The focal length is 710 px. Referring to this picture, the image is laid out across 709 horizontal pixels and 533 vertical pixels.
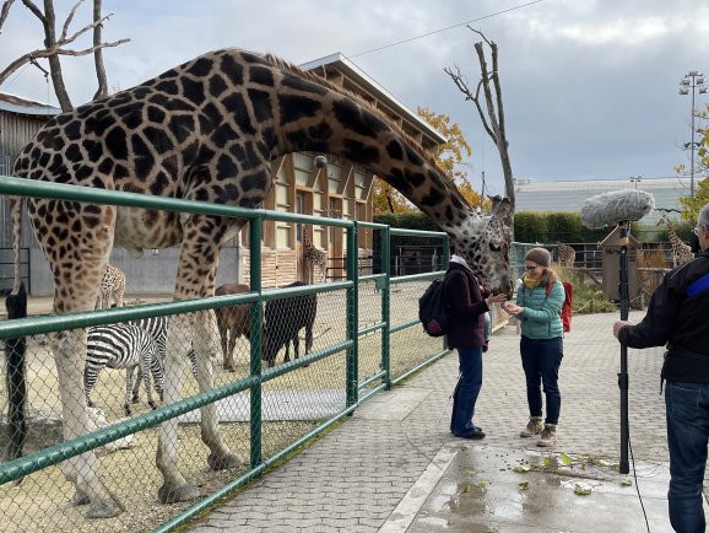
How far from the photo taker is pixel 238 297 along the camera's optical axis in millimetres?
4635

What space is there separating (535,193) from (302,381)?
60632mm

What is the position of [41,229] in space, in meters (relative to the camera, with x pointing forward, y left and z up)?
(4.51, 1.95, 0.23)

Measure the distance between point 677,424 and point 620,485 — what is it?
1639mm

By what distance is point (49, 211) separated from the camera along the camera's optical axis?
4.45 meters

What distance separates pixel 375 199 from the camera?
4144 centimetres

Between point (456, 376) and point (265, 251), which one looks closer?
point (456, 376)

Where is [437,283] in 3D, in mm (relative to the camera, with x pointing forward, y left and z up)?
(5980, -703, -141)

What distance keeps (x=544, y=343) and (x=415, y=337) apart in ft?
21.3

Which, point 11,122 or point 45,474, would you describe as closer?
point 45,474

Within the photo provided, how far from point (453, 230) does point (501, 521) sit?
2539mm

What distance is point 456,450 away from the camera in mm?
5602

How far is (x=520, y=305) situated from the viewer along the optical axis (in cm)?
605

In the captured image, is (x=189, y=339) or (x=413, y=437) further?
(x=413, y=437)

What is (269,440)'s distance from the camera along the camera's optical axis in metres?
6.03

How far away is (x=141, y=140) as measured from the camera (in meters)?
4.72

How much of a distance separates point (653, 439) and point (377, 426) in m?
2.40

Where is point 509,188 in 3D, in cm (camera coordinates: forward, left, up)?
(2322, -511, 256)

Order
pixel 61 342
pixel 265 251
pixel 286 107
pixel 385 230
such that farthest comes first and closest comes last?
pixel 265 251 → pixel 385 230 → pixel 286 107 → pixel 61 342

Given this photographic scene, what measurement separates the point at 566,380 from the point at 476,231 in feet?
12.6

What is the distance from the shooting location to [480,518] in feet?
13.7

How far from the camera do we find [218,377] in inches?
352

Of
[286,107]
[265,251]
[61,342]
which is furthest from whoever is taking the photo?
[265,251]
